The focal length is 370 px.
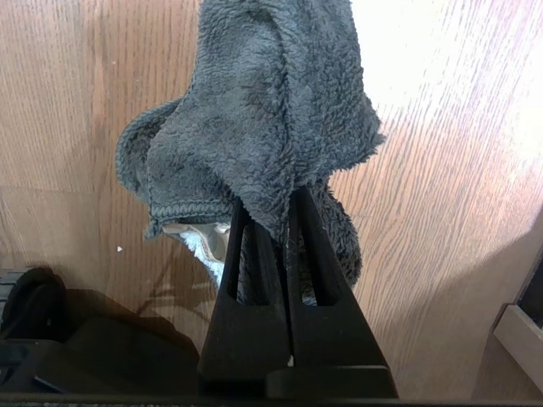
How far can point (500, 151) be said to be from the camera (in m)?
0.463

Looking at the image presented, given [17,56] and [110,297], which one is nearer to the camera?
[17,56]

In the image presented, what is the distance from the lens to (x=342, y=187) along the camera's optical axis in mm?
474

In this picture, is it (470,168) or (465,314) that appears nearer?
(470,168)

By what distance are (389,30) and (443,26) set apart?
0.183 ft

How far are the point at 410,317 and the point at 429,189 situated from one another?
0.680ft

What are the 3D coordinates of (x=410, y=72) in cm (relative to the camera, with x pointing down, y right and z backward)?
(-14.6, 15.3, -42.1)

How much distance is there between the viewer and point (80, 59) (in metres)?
0.406

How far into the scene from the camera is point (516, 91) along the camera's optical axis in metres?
0.437

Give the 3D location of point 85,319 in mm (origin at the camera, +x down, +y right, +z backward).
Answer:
(185, -296, -558)

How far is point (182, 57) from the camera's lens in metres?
0.409

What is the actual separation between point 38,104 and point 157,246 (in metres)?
0.233

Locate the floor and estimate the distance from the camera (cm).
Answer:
[21, 113], 42.9 cm

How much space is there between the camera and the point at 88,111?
16.92 inches

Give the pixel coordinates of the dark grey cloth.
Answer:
(253, 113)

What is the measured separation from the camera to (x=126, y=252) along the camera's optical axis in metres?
0.510

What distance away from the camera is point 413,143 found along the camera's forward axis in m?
0.454

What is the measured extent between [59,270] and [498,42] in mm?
631
